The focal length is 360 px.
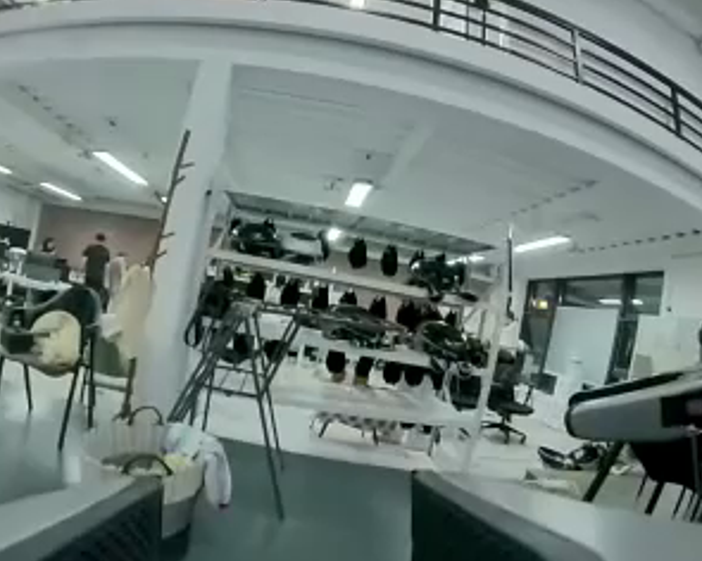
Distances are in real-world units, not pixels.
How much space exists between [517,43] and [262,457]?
3762 millimetres

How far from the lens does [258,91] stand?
9.728 ft

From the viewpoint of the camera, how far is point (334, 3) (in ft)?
8.46

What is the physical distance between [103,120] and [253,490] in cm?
429.3

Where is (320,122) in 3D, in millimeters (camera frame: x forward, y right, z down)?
(3380, -272, -1558)

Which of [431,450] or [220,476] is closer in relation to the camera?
[220,476]

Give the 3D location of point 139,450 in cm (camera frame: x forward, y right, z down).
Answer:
(115.0, -80.1, 66.5)

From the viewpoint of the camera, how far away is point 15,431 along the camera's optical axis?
4.380 ft

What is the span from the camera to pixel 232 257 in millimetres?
2152

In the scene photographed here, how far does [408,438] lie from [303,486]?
1535mm

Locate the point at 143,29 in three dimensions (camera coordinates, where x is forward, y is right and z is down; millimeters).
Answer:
(2115, -1474, -1929)

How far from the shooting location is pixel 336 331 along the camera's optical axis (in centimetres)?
232.9

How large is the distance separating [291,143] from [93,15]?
2.37 metres

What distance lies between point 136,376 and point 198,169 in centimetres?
137.0

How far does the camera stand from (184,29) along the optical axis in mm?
2151

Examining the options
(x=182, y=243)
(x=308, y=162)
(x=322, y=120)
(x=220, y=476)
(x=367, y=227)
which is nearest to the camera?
(x=220, y=476)

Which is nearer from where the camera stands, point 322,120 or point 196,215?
point 196,215

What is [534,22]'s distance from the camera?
2807 millimetres

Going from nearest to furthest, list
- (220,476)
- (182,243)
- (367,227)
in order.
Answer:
(220,476) < (182,243) < (367,227)

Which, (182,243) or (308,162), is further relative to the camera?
(308,162)

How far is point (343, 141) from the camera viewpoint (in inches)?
145.71

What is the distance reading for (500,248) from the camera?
8.017 feet

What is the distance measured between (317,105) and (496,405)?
400.9 cm
